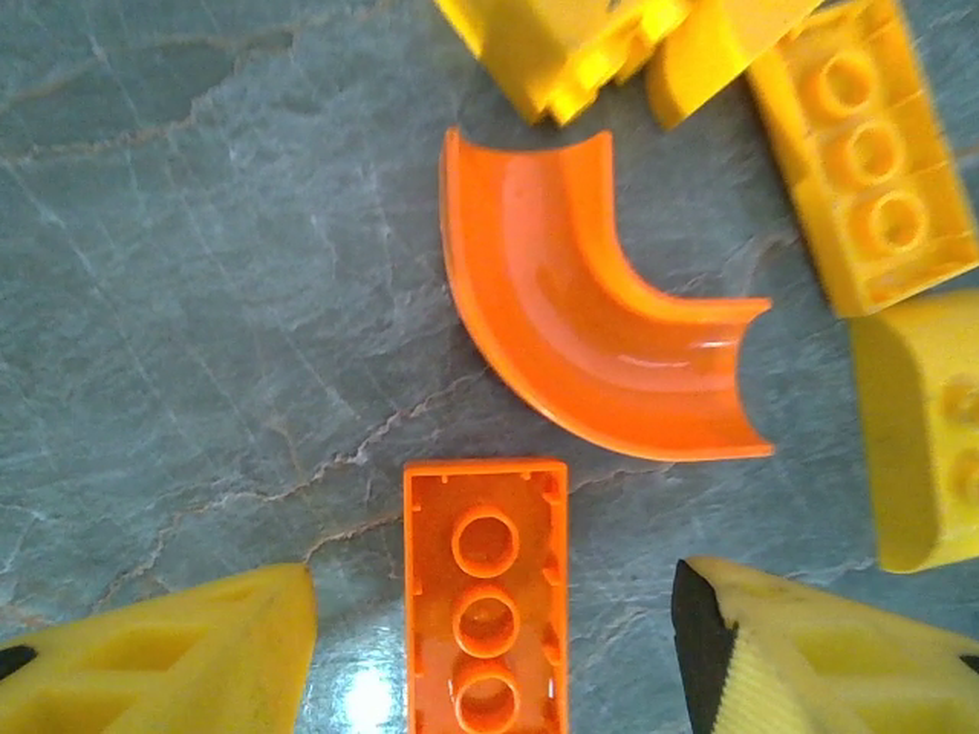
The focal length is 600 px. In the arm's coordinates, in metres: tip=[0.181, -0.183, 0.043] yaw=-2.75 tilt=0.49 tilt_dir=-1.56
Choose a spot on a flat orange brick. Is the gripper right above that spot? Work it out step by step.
Flat orange brick: pixel (485, 612)
Where the gripper would land: (467, 546)
Gap right in the image ≈ 0.004 m
Gap up in the image ≈ -0.015 m
Image right, in the arm's axes = (cos(yaw), sin(yaw)) = (cos(-2.75), sin(-2.75)) = (-0.924, -0.382)
Image up, in the arm's axes = (-sin(yaw), cos(yaw)) = (0.382, -0.924)
Move = gap right × image right + gap up × image up = 0.004 × (-0.924, -0.382) + (-0.015) × (0.382, -0.924) = (-0.009, 0.012) m
Target = tip + move = (0.181, -0.183) + (-0.009, 0.012) = (0.172, -0.171) m
Length of the move = √((-0.009)² + 0.012²) = 0.015 m
Lined up (within 0.02 m)? 0.015 < 0.02, so yes
